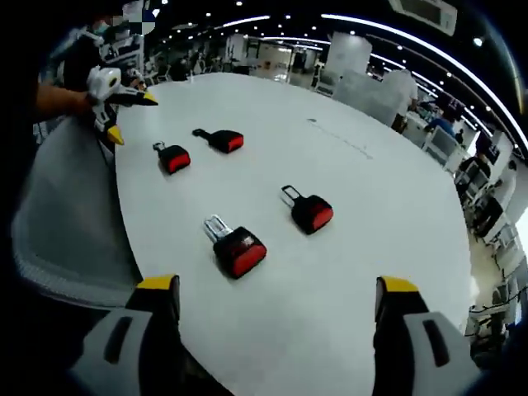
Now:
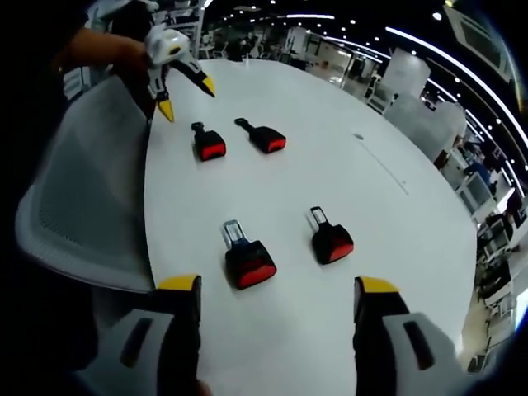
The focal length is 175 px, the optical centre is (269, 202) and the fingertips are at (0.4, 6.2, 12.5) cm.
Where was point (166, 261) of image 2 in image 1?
[155, 266]
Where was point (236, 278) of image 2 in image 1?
[229, 267]
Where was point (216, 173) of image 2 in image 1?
[185, 181]
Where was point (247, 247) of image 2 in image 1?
[232, 236]
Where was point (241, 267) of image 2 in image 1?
[231, 255]
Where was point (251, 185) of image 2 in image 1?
[220, 183]
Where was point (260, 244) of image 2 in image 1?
[243, 229]
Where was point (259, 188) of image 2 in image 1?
[229, 184]
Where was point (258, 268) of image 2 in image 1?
[248, 252]
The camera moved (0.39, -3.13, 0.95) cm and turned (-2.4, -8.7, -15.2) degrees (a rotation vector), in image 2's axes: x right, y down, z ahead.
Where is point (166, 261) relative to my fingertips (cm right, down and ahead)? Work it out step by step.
Match in image 1: (155, 266)
Lens distortion: too large to triangulate
Estimated depth ≈ 18.3 cm
Right of the camera ≈ -12.9 cm
Down from the camera ≈ 7.4 cm
Offset = (right, down, depth) − fingertips = (-12.9, 7.4, 18.3) − (0.4, 6.2, 12.5) = (-13.3, 1.2, 5.8) cm
Is that point where the fingertips would close? no
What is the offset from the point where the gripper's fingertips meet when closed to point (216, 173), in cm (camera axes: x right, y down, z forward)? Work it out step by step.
Match in image 1: (185, 181)
Lens distortion: too large to triangulate
Estimated depth ≈ 28.5 cm
Right of the camera ≈ -9.0 cm
Down from the camera ≈ -4.9 cm
Offset = (right, down, depth) − fingertips = (-9.0, -4.9, 28.5) − (0.4, 6.2, 12.5) = (-9.4, -11.1, 16.0) cm
Is that point where the fingertips would close? no
